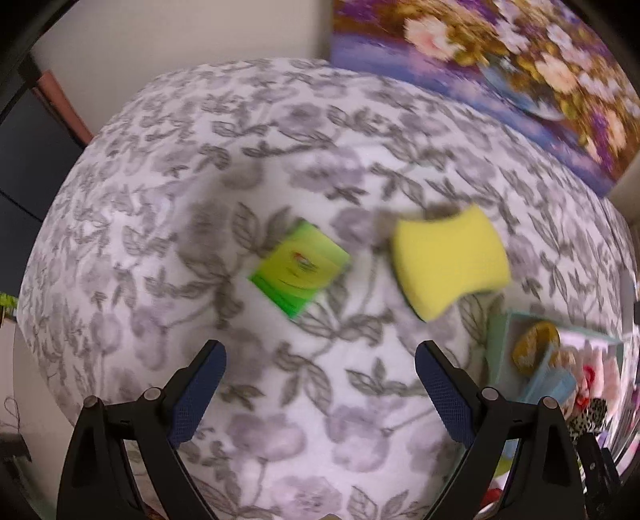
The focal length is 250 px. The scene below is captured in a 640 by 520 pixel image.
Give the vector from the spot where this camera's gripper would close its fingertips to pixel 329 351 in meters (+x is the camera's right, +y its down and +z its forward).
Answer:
(0.008, 0.023, 0.048)

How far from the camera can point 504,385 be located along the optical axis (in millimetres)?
155

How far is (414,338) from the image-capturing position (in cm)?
17.8

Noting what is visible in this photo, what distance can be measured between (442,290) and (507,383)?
0.387ft

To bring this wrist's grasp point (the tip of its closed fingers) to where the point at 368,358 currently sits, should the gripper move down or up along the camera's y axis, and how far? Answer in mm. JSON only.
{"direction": "down", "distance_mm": 28}

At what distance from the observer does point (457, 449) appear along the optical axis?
0.145 meters

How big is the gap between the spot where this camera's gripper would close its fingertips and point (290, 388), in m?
0.069

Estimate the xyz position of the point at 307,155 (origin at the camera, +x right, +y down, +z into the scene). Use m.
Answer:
(-0.011, -0.115, 0.217)

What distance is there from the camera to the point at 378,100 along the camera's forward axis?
26.4 cm

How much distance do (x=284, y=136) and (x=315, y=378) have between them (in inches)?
9.81

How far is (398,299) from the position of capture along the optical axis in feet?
0.615

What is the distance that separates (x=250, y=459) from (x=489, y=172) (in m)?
0.368

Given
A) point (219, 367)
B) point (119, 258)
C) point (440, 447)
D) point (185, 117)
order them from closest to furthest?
point (219, 367)
point (440, 447)
point (119, 258)
point (185, 117)

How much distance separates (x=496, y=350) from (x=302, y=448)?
6.67 inches

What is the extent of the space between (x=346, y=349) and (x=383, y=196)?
140 mm

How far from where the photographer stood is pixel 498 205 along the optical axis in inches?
8.22

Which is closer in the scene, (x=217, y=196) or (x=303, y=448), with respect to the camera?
(x=303, y=448)

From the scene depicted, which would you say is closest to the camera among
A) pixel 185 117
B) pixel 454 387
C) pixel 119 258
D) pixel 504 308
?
pixel 454 387

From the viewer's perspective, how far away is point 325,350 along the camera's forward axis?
0.179 metres

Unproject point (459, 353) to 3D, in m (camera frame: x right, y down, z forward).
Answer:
(0.115, 0.065, 0.171)

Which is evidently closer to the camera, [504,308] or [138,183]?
[504,308]

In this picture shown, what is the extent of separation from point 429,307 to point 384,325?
0.128 ft

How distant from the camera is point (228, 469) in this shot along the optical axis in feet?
0.488

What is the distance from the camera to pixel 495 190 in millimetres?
215

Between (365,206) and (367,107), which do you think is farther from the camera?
(367,107)

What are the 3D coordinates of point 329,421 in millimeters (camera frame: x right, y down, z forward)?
(8, 111, 162)

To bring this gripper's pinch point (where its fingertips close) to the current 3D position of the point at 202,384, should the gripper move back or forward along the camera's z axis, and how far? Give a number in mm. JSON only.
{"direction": "back", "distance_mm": 46}
